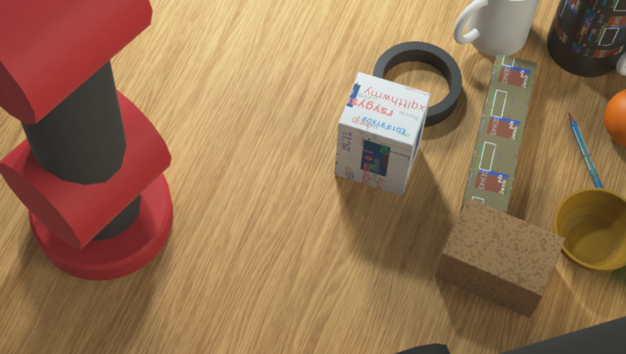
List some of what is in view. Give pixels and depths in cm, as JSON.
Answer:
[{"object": "mug", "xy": [496, 25], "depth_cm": 120.0}, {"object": "pen", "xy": [585, 153], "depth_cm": 118.6}]

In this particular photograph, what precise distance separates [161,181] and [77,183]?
156mm

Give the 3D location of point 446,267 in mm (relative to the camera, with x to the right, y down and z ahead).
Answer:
(132, 90, 1092)

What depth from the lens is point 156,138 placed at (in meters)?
1.022

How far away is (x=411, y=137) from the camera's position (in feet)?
3.520

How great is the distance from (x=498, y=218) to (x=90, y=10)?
1.590 feet

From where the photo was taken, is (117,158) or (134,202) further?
(134,202)

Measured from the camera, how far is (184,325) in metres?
1.095

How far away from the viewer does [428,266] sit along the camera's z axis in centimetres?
113.0

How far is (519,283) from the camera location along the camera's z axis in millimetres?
1056

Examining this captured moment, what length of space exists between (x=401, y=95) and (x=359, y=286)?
0.198 m

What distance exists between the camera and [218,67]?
4.056 ft

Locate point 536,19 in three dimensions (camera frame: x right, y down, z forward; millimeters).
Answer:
(258, -182, 1275)

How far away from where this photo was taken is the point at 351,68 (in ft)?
4.064

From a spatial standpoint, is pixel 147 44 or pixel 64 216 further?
pixel 147 44

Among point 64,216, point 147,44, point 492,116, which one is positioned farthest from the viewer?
point 147,44

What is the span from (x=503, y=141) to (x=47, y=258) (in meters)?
0.487

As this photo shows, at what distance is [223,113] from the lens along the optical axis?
1.208 meters
